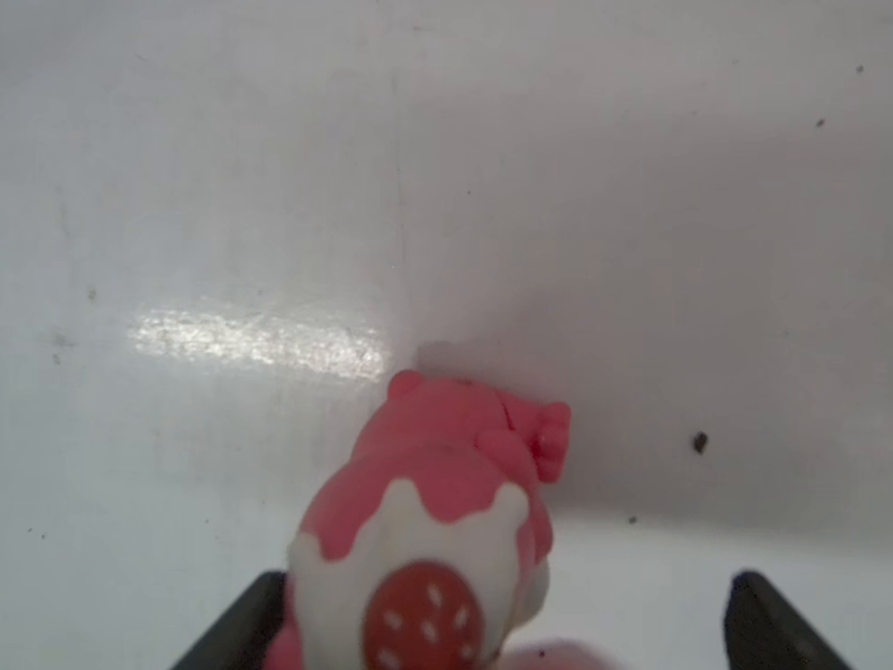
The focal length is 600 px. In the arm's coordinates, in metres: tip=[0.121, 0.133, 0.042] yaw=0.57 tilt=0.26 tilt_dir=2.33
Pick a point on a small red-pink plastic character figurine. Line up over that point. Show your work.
Small red-pink plastic character figurine: at (422, 543)
Going straight down, the gripper lands at: (520, 485)
Error right in the image ≈ -0.010 m
Error up in the image ≈ 0.025 m, after correcting for the viewing angle (in raw pixels, the point is below the landing spot)
Image right, in the arm's axes = (cos(yaw), sin(yaw)) = (cos(0.57), sin(0.57)) = (0.842, 0.540)
Image up, in the arm's axes = (-sin(yaw), cos(yaw)) = (-0.540, 0.842)
Move = error right · image right + error up · image up = -0.010 · (0.842, 0.540) + 0.025 · (-0.540, 0.842) = (-0.022, 0.016) m
Target = tip + move = (0.121, 0.133) + (-0.022, 0.016) = (0.099, 0.149) m
Distance to move = √((-0.022)² + 0.016²) = 0.027 m
Already lined up (within 0.02 m)? 0.027 ≥ 0.02, so no
